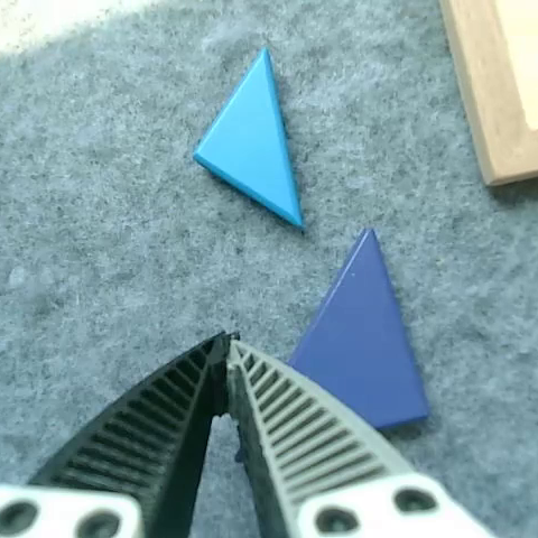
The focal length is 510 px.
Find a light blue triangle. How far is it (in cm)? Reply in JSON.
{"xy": [251, 147], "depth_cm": 12.8}
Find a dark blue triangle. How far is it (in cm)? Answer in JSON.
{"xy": [363, 337], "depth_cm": 11.9}
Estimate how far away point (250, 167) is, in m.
0.128
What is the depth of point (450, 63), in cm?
12.9
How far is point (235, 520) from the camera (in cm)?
13.2
